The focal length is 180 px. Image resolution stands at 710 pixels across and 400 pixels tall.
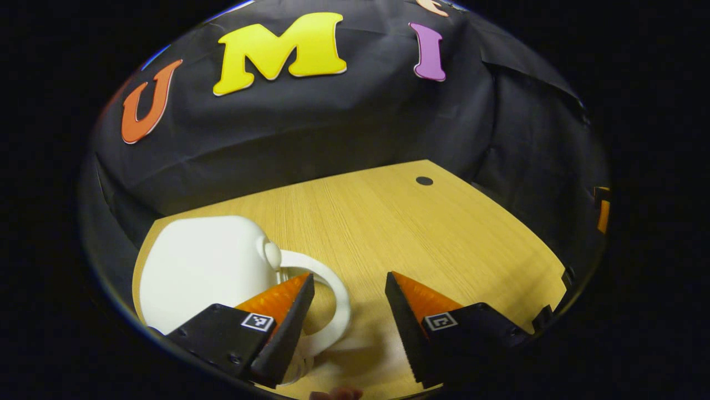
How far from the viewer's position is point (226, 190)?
399 millimetres

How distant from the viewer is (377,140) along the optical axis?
483 millimetres

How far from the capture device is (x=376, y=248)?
0.29m

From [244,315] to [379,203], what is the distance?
0.36 metres

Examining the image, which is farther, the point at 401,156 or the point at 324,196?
the point at 401,156

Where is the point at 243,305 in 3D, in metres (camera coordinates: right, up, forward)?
(-0.070, -0.074, 0.076)

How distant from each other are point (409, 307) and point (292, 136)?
1.441 ft

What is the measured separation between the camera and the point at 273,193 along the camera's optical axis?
452 millimetres

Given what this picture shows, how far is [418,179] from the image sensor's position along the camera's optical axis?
1.580 feet

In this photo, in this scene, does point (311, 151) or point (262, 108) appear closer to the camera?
point (262, 108)

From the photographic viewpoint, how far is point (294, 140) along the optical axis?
15.72 inches

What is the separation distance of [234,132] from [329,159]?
274 millimetres

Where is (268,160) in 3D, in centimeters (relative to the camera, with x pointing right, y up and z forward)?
(-22.0, 12.1, 40.6)

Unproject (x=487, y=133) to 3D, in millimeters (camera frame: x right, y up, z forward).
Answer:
(559, 326, 526)

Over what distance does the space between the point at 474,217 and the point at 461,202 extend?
0.06 metres

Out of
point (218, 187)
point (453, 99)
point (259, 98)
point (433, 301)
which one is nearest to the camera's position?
point (433, 301)

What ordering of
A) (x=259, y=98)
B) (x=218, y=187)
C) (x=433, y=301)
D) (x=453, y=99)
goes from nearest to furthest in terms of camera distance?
(x=433, y=301)
(x=259, y=98)
(x=218, y=187)
(x=453, y=99)

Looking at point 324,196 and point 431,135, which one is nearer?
point 324,196

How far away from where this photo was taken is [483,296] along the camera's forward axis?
183 millimetres

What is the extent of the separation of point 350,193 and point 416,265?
25.6 cm

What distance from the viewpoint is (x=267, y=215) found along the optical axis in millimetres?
376

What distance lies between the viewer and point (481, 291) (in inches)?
7.57

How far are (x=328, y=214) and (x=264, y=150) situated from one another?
244 millimetres
